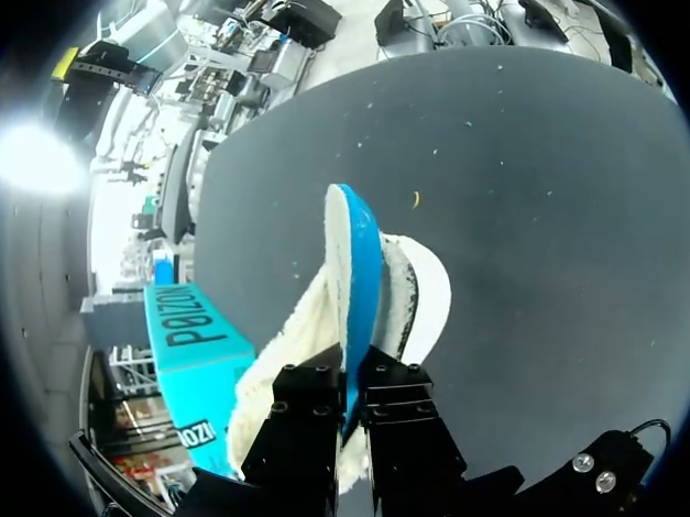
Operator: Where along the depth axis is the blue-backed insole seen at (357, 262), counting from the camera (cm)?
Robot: 9.0 cm
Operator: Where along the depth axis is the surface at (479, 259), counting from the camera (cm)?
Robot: 12.9 cm
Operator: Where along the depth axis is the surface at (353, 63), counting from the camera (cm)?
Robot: 113.1 cm
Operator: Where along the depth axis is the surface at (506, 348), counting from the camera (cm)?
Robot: 11.4 cm
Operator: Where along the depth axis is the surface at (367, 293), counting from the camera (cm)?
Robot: 9.1 cm
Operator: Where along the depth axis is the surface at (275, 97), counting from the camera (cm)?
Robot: 154.4 cm
